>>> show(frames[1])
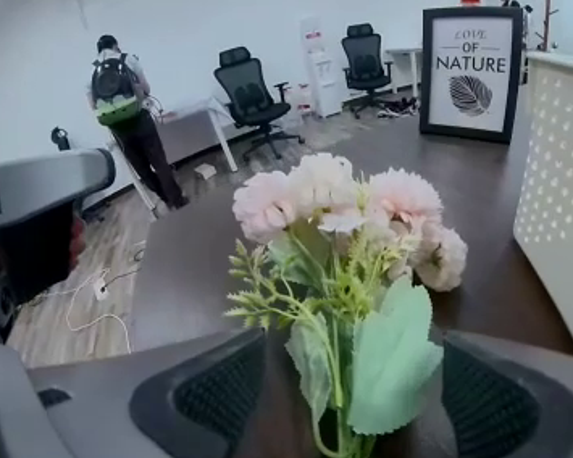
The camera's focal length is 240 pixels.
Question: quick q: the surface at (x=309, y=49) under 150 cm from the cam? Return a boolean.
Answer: false

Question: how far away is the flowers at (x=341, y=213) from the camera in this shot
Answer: Maybe 12.6 cm.

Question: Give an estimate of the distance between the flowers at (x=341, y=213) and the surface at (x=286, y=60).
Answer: I get 350.8 cm.

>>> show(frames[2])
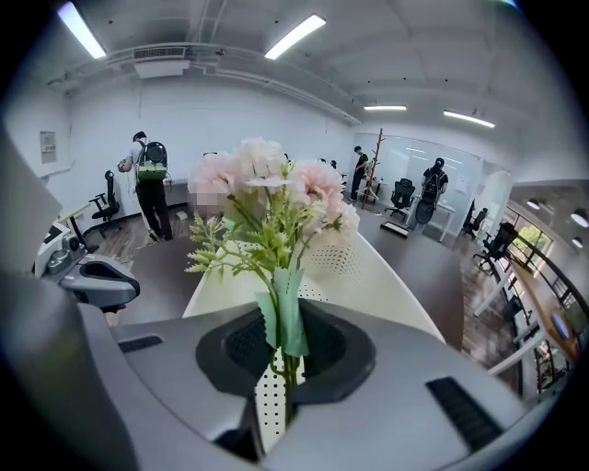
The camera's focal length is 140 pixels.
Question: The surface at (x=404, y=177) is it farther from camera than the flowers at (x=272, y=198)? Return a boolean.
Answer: true

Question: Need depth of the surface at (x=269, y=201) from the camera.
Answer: About 9.8 cm from the camera.

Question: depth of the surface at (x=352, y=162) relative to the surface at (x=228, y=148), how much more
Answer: 197.3 cm farther.

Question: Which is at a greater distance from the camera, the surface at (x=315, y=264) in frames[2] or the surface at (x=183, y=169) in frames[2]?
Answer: The surface at (x=183, y=169) in frames[2], it's more distant.

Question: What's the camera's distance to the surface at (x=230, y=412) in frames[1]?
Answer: Around 7.1 cm.

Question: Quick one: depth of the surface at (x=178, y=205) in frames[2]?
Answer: 256.0 cm.

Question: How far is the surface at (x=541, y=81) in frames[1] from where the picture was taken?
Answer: It's 7.6 cm away.

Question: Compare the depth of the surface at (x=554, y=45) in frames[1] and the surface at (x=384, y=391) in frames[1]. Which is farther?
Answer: The surface at (x=554, y=45) in frames[1].

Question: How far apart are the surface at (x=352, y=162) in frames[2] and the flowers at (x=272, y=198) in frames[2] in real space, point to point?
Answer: Estimated: 588.3 cm.

